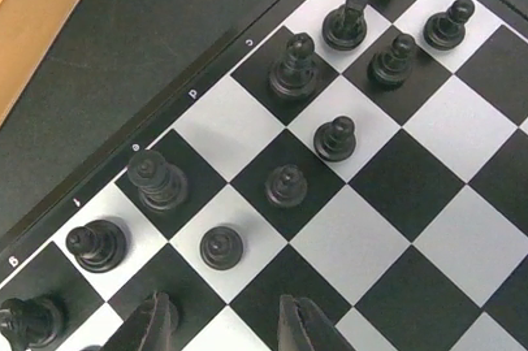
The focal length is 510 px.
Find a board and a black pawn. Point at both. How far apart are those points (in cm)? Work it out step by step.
Board: pixel (462, 247), depth ≈ 18.3 cm
Black pawn: pixel (444, 33), depth ≈ 19.7 cm
Gap across the image ≈ 8.1 cm
Depth gap = 19.7 − 18.3 = 1.4 cm
Distance = √(gap across the image² + depth gap²) = √(8.1² + 1.4²) = 8.2 cm
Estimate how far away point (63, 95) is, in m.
0.226
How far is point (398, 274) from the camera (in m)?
0.182
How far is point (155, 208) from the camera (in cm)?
18.7
